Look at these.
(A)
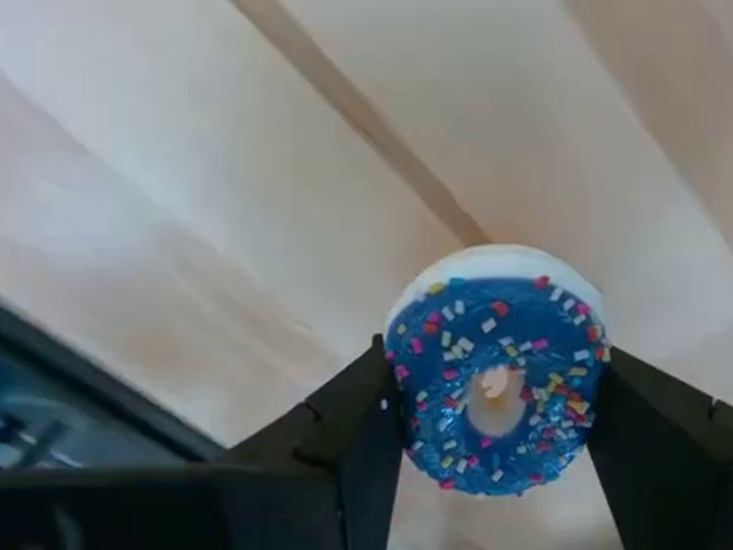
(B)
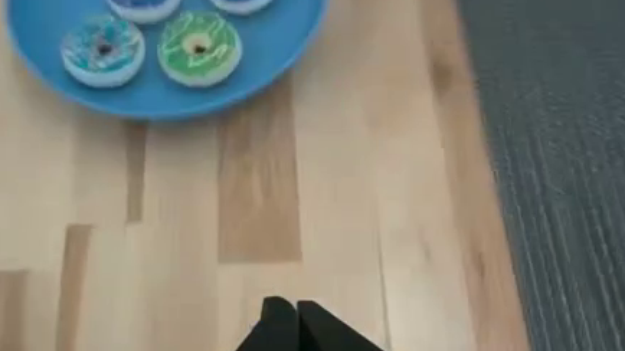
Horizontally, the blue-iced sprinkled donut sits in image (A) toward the right.
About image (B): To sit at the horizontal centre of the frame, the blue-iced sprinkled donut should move right.
